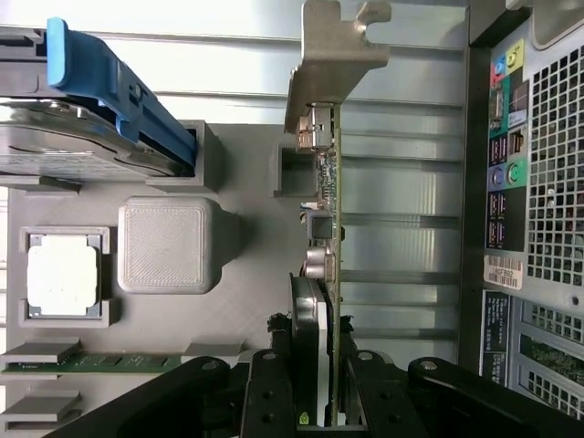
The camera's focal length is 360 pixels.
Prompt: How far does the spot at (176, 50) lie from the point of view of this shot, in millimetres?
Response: 249 mm

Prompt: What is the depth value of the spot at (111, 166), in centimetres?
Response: 16.9 cm

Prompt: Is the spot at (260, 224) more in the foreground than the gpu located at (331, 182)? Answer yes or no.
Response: no

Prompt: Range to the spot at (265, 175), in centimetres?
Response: 24.5 cm

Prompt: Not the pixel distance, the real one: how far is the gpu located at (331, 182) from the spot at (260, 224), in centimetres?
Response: 11.8 cm

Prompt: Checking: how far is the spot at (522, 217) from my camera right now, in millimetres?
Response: 202 mm

